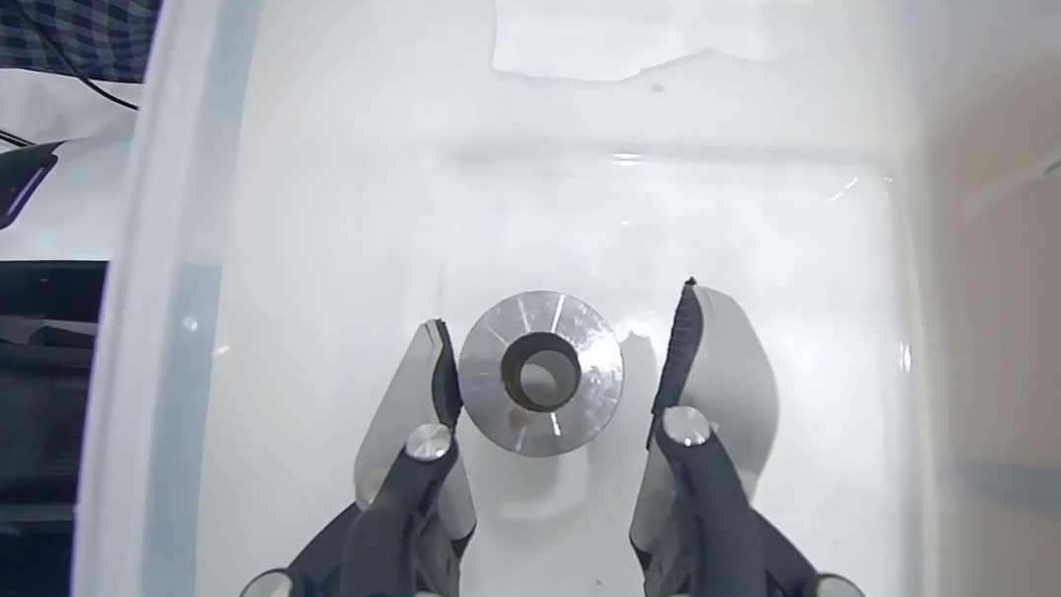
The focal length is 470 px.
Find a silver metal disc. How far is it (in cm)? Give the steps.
Pixel: (539, 364)
Endpoints: (540, 291), (540, 456)
Apparent size = 456 − 291 = 165 px
True size ≈ 3.7 cm
Depth = focal length × true size / apparent size = 470 × 3.7 / 165 = 10.5 cm
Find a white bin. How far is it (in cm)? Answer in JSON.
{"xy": [958, 213], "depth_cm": 14.3}
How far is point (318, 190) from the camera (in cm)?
15.7
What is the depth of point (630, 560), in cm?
14.9
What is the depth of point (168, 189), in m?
0.068
